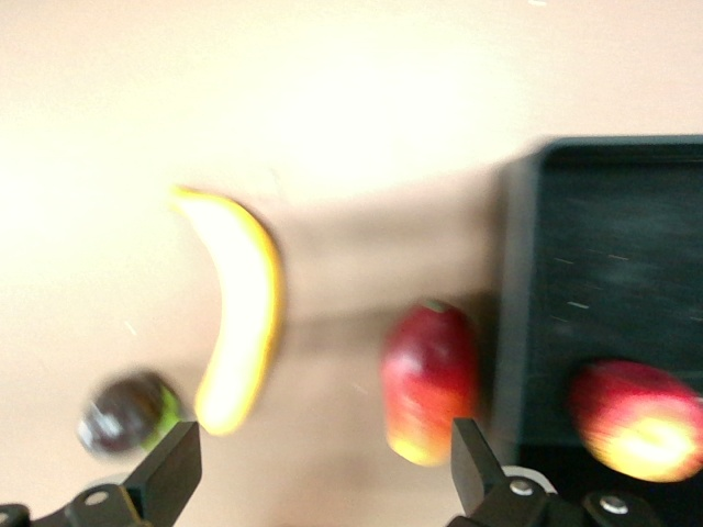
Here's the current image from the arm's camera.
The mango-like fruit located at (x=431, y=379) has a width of 2.7 inches.
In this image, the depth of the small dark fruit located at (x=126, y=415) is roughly 12.2 inches.
